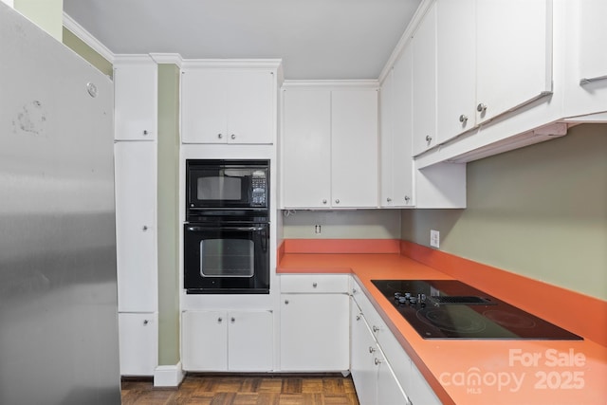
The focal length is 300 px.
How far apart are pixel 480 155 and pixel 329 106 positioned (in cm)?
136

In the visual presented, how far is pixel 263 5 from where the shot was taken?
63.9 inches

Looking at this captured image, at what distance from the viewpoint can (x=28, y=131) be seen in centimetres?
50

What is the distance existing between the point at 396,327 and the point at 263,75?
191cm

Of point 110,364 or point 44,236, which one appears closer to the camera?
point 44,236

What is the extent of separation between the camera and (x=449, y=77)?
4.36 feet

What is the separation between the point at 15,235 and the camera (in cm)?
47

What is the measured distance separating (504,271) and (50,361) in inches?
65.0

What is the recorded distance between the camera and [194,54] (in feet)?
7.03

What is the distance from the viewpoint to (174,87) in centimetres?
219

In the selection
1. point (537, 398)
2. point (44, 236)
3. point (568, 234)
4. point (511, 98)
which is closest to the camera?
point (44, 236)

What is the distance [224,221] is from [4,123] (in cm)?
176

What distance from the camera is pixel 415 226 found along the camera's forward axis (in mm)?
2480

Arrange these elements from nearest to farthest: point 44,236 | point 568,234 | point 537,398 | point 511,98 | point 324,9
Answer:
point 44,236 < point 537,398 < point 511,98 < point 568,234 < point 324,9

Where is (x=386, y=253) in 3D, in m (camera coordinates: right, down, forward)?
(0.77, 0.47, 2.80)

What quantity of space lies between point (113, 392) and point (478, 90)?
4.73 ft

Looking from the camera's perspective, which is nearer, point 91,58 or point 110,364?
point 110,364

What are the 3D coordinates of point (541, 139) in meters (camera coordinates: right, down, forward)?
(0.89, -0.24, 1.14)

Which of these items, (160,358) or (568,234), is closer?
(568,234)

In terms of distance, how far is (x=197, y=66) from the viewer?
2.22m

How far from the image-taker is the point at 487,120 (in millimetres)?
1047

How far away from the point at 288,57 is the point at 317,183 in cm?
98

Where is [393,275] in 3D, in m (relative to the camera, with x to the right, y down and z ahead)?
(0.57, 0.47, 1.93)
